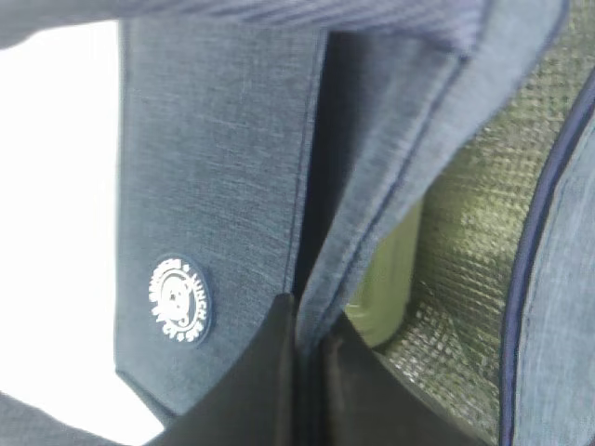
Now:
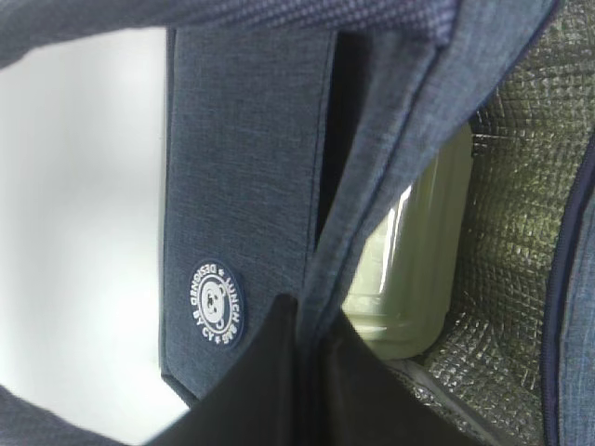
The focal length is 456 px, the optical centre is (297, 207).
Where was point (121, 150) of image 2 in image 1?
[74, 142]
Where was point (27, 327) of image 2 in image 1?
out of view
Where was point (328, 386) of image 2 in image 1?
on the gripper
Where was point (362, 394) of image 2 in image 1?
on the gripper
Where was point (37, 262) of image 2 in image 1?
out of view
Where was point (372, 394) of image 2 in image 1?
on the gripper
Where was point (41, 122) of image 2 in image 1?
out of view
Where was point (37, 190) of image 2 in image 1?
out of view
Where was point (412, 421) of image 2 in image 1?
on the gripper
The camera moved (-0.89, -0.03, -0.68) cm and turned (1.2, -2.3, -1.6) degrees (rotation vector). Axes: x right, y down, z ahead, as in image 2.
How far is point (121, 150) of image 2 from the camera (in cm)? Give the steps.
In image 1: (74, 142)
Lens distortion: small
Without the rotation = (74, 142) rotated by (-1.2, 2.3, 1.6) degrees = (99, 147)
Parallax in x = 99 − 121 = -22 px
Pixels from centre = 99 − 297 = -198 px
Depth = (focal length × move right − pixels from centre × move ahead) / parallax = (456 × (-0.89) − (-198) × (-0.68)) / (-22) = (-405.84 − 134.64) / (-22) = -540.48 / (-22) = 24.6 cm
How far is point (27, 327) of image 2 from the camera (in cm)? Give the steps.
In image 1: out of view, so can't triangulate
Estimated depth ≈ 24.9 cm
